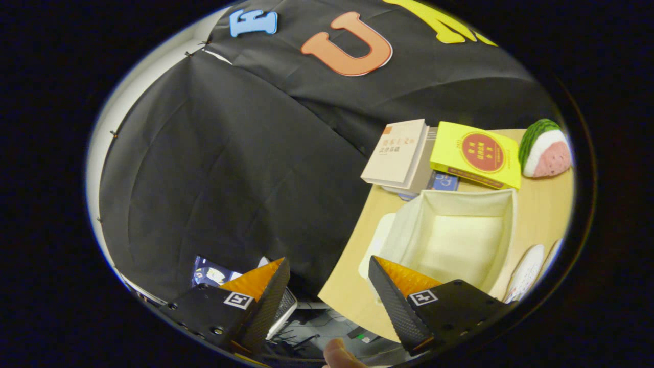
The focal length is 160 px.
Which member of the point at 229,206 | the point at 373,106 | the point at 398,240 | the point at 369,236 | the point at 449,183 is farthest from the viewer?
the point at 229,206

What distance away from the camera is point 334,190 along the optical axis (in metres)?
0.916

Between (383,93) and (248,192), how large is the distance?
0.806m

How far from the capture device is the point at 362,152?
91.8cm

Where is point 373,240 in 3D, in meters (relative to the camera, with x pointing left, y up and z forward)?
(-0.136, -0.195, 0.497)

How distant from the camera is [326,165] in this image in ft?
2.837

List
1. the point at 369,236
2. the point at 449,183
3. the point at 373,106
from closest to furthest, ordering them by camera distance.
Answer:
the point at 449,183
the point at 369,236
the point at 373,106

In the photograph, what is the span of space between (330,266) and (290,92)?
1.258 meters

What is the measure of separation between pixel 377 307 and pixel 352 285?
13.1 centimetres

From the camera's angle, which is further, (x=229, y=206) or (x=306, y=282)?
(x=306, y=282)

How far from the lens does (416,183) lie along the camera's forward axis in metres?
0.397

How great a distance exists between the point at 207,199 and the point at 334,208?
710 millimetres

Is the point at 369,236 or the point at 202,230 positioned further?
the point at 202,230

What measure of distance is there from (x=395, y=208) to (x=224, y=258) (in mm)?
949

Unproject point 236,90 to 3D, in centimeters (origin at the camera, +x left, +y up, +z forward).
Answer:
(49.3, 58.2, 59.2)

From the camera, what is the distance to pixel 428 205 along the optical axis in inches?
12.18

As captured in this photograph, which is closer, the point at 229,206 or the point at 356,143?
the point at 229,206

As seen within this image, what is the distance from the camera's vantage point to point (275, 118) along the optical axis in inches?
28.06

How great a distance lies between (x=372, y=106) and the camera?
0.607 m

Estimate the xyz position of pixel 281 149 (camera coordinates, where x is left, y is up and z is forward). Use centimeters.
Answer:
(24.9, 21.8, 76.7)

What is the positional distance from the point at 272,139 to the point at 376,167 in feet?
1.751

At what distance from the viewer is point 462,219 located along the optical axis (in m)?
0.297

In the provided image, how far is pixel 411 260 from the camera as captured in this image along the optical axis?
27.2 centimetres
